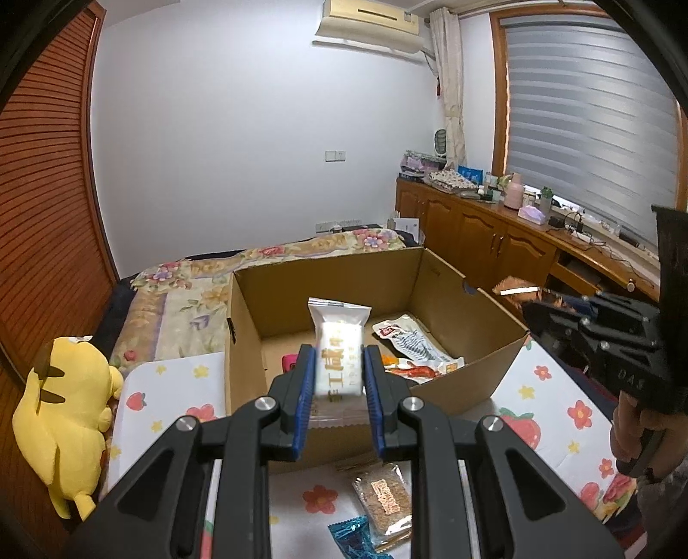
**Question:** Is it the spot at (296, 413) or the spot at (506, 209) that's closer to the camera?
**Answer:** spot at (296, 413)

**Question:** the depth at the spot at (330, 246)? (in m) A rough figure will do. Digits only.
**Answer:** 1.3

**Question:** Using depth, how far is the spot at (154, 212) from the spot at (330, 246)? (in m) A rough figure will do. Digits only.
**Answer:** 1.4

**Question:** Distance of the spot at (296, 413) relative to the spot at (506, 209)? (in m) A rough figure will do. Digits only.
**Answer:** 1.8

